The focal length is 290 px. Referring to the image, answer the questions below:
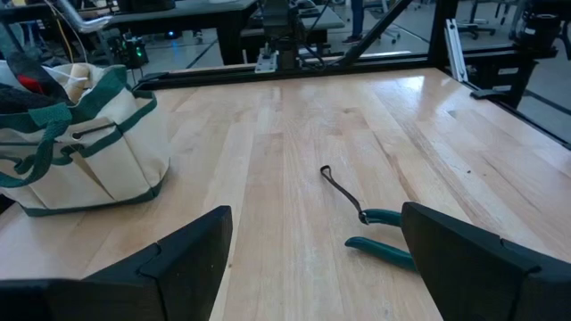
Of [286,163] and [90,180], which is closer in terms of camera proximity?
[90,180]

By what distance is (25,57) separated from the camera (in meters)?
0.288

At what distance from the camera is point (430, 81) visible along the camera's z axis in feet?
2.016

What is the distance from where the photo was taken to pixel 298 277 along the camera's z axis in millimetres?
247

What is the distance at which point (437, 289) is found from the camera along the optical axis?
0.281 ft

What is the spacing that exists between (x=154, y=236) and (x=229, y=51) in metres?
0.865

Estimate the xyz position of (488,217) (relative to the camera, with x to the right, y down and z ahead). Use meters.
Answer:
(0.200, 0.054, 0.285)

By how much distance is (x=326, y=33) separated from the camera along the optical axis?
0.958 metres

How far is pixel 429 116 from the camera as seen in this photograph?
0.478 meters

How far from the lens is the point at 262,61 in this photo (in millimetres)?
768

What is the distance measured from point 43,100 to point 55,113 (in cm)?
4.8

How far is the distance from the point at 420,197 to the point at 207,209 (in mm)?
239

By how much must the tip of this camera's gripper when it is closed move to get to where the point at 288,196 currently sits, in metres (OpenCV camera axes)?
(-0.009, 0.020, 0.228)

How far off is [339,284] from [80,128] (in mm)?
266

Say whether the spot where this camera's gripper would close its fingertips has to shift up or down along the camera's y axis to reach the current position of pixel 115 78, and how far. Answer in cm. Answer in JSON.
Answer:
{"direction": "up", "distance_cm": 10.0}

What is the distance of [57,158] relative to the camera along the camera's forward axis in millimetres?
262

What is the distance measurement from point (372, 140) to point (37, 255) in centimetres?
42.5

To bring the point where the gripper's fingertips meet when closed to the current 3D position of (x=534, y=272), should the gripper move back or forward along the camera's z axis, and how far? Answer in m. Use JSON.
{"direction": "back", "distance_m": 0.052}

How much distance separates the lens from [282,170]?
0.381 metres

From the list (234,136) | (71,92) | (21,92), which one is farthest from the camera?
(234,136)

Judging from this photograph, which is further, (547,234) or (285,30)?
(285,30)

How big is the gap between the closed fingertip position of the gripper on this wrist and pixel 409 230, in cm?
3.4

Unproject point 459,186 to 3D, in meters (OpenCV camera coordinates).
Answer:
(0.196, 0.027, 0.327)

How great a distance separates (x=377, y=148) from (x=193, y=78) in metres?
0.525

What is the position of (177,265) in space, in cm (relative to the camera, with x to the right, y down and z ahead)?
(-2.5, 2.4, 6.7)

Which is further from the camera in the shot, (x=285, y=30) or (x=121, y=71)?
(x=285, y=30)

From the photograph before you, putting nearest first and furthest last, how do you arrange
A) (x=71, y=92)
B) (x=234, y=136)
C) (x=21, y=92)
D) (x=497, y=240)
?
(x=497, y=240)
(x=21, y=92)
(x=71, y=92)
(x=234, y=136)
